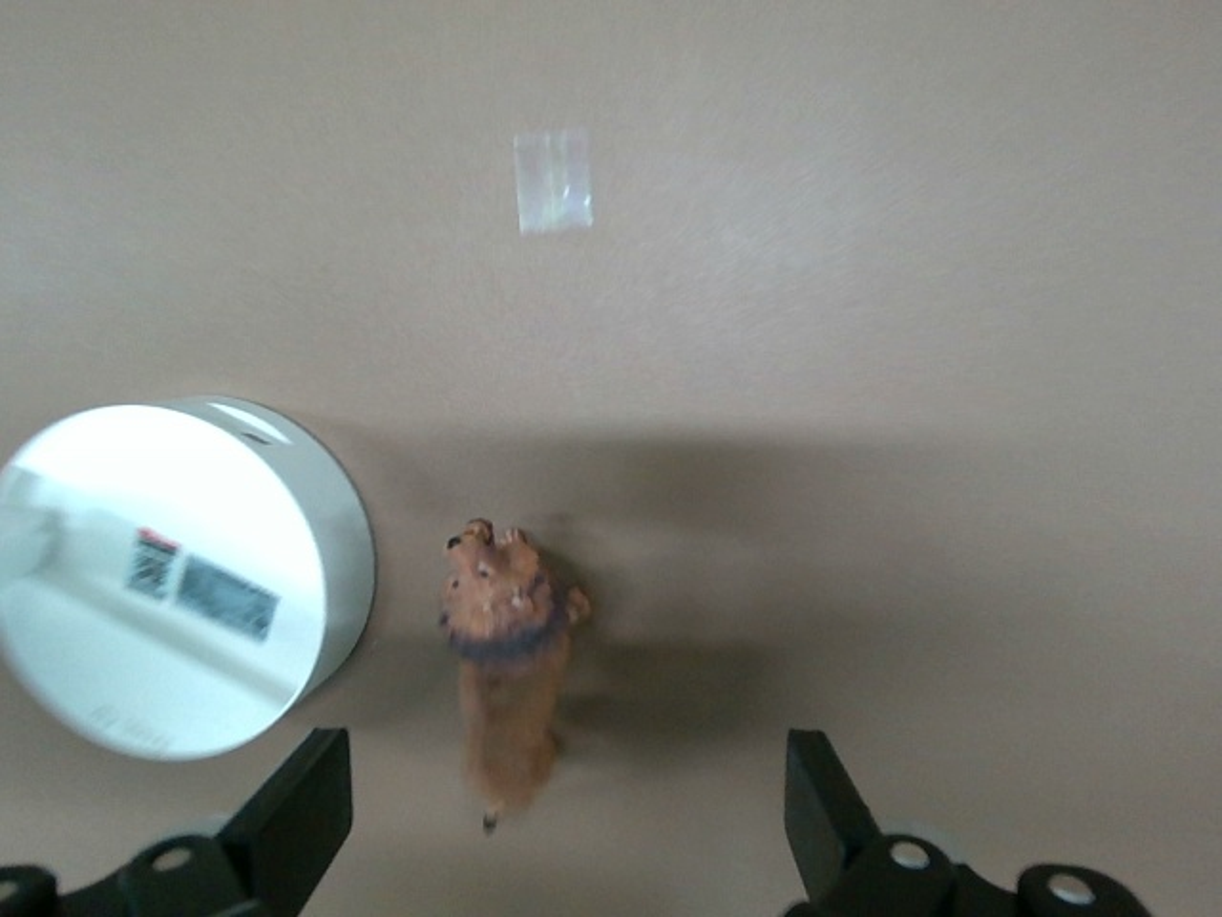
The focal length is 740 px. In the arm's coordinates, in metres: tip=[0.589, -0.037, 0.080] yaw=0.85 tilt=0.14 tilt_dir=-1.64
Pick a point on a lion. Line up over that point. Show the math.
Lion: at (510, 658)
Where the gripper would land: (618, 597)
Offset right in the picture ≈ -0.021 m
Offset up in the picture ≈ 0.007 m (measured in the arm's xy plane; from this camera angle, the point appears below the landing spot)
Picture right, in the arm's axes = (cos(yaw), sin(yaw)) = (cos(0.85), sin(0.85)) = (0.660, 0.751)
Picture up, in the arm's axes = (-sin(yaw), cos(yaw)) = (-0.751, 0.660)
Move = offset right × picture right + offset up × picture up = -0.021 × (0.660, 0.751) + 0.007 × (-0.751, 0.660) = (-0.019, -0.011) m
Target = tip + move = (0.589, -0.037) + (-0.019, -0.011) = (0.570, -0.048) m
Distance to move = √((-0.019)² + (-0.011)²) = 0.022 m
Lined up to begin with (within 0.02 m)? 0.022 ≥ 0.02, so no
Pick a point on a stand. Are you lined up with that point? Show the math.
Stand: at (174, 574)
Where the gripper would land: (618, 597)
Offset right in the picture ≈ -0.146 m
Offset up in the picture ≈ 0.015 m
Picture right, in the arm's axes = (cos(yaw), sin(yaw)) = (cos(0.85), sin(0.85)) = (0.660, 0.751)
Picture up, in the arm's axes = (-sin(yaw), cos(yaw)) = (-0.751, 0.660)
Move = offset right × picture right + offset up × picture up = -0.146 × (0.660, 0.751) + 0.015 × (-0.751, 0.660) = (-0.108, -0.100) m
Target = tip + move = (0.589, -0.037) + (-0.108, -0.100) = (0.481, -0.137) m
Distance to move = √((-0.108)² + (-0.100)²) = 0.147 m
Lined up (within 0.02 m)? 0.147 ≥ 0.02, so no
